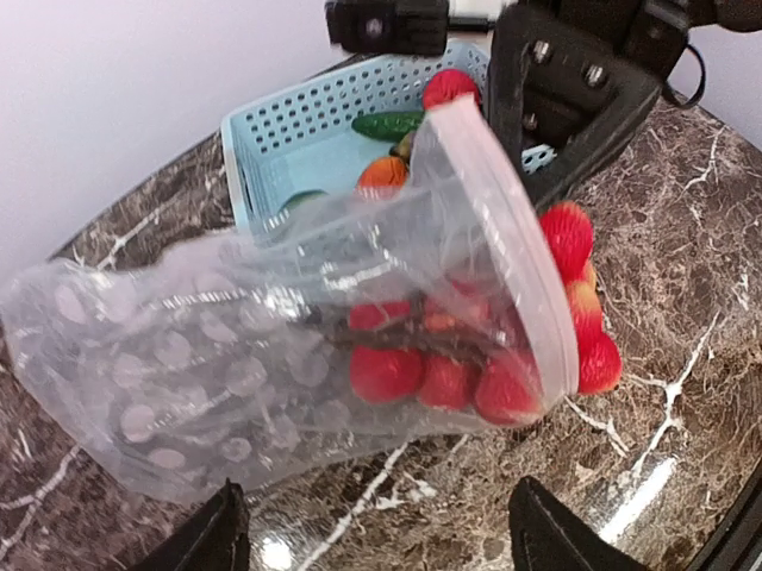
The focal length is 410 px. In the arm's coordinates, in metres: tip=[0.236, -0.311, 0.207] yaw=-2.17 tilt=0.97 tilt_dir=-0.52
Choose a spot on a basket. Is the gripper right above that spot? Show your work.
Basket: pixel (292, 145)
Spot straight below the gripper: (412, 505)
Error right in the image ≈ -0.115 m
Error up in the image ≈ 0.369 m
Image right, in the arm's axes = (cos(yaw), sin(yaw)) = (cos(-2.17), sin(-2.17)) = (-0.564, -0.826)
Image up, in the arm's axes = (-sin(yaw), cos(yaw)) = (0.826, -0.564)
Move = error right * image right + error up * image up = -0.115 * (-0.564, -0.826) + 0.369 * (0.826, -0.564) = (0.370, -0.113) m
Goal = tip + move = (0.236, -0.311) + (0.370, -0.113) = (0.606, -0.424) m
Length of the move = sqrt(0.370^2 + (-0.113)^2) = 0.387 m
Lined up (within 0.02 m)? 0.387 >= 0.02, so no
